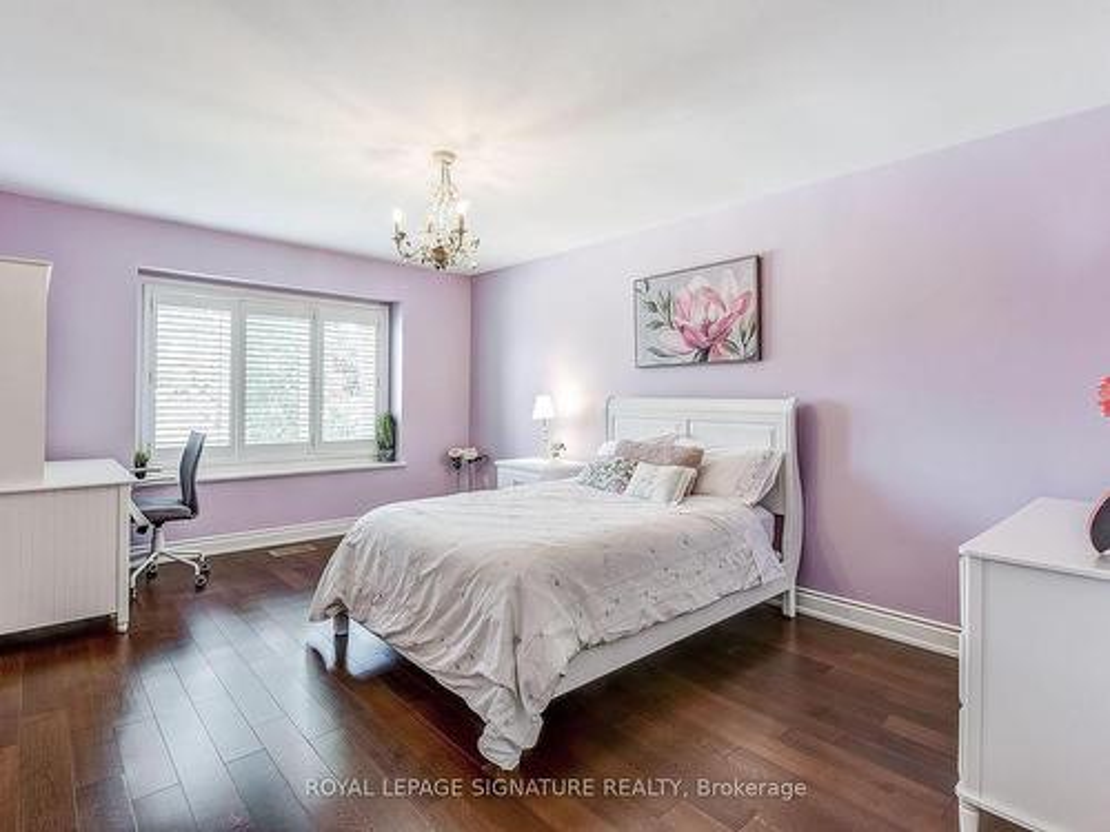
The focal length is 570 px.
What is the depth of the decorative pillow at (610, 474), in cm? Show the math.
Edge pixels: (582, 469), (628, 483)
True size ≈ 29.4 cm
Apparent size = √((628 − 582)² + (483 − 469)²) = 48 px
Distance from the camera = focal length × true size ÷ apparent size = 570 × 29.4 ÷ 48 = 349.1 cm
